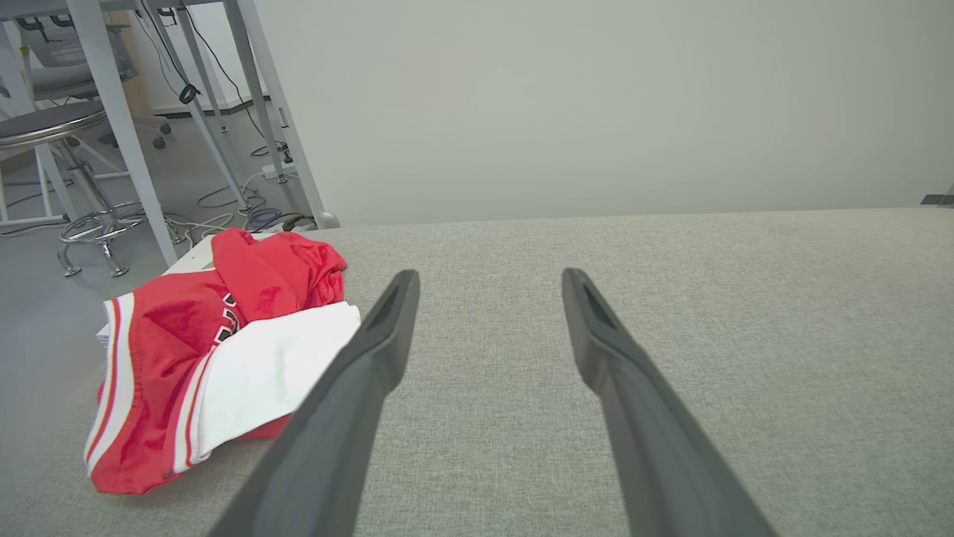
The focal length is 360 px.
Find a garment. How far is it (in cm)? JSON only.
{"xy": [273, 278], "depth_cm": 31.4}
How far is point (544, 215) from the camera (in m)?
0.709
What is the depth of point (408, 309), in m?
0.091
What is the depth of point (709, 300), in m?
0.309
